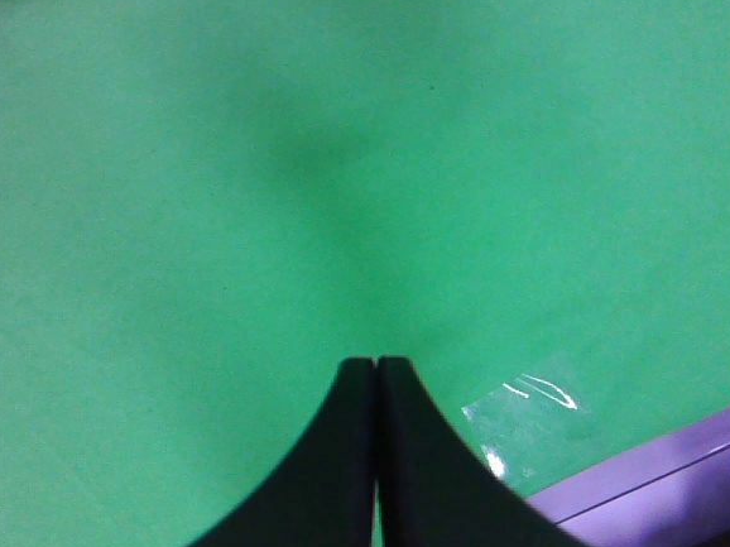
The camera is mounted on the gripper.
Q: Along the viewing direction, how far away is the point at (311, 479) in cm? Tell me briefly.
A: The scene depth at the point at (311, 479) is 7.8 cm.
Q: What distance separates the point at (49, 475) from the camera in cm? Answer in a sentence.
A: The image puts the point at (49, 475) at a depth of 32.4 cm.
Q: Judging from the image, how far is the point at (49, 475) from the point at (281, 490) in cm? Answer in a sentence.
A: Between the point at (49, 475) and the point at (281, 490), the distance is 29.8 cm.
